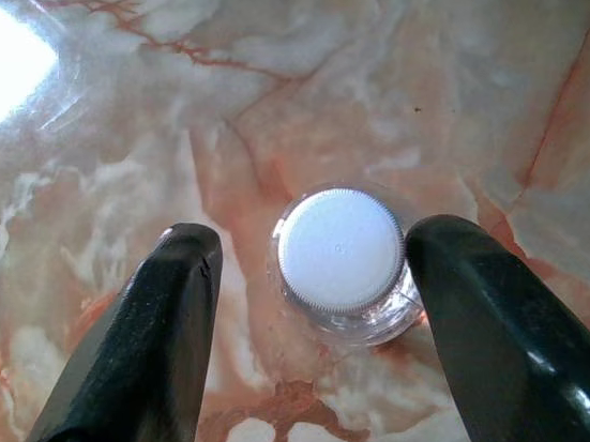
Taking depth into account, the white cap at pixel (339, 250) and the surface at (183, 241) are 3.3 cm apart.
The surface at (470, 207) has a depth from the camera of 21.5 cm.
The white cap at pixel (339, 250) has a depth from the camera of 9.5 cm.
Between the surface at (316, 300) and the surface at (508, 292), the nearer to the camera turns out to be the surface at (508, 292).
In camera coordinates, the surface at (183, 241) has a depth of 9.2 cm.
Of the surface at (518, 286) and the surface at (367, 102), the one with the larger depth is the surface at (367, 102).
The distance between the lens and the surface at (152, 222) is 24.3 cm.
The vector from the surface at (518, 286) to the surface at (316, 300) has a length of 4.0 cm.
